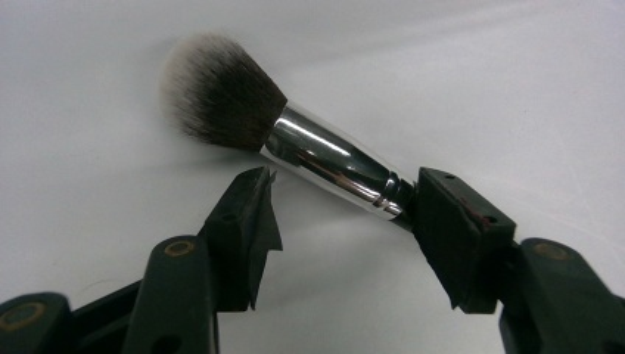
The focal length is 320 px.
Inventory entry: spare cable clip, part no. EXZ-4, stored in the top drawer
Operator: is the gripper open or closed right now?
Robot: open
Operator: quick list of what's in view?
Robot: makeup brush, black gripper jaws, white surface
Operator: Looking at this photo, is the point at x=413, y=328 farther from the camera than the point at x=74, y=251? Return a boolean.
Robot: True
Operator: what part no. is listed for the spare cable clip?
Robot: The spare cable clip is listed as part no. EXZ-4.
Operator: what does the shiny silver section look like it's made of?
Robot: polished metal
